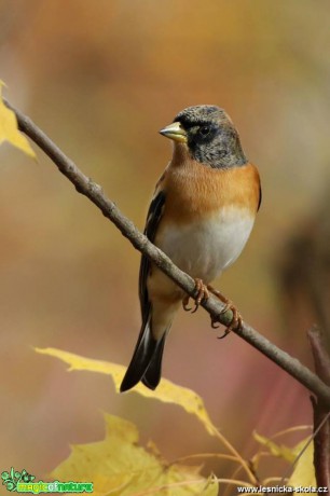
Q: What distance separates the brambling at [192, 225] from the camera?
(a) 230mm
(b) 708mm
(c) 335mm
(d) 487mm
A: d
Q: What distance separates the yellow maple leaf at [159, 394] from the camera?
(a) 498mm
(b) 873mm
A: a
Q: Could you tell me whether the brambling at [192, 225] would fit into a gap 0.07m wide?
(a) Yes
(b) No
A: a
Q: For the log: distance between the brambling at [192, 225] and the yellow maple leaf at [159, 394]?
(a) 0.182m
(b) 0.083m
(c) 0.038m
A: b
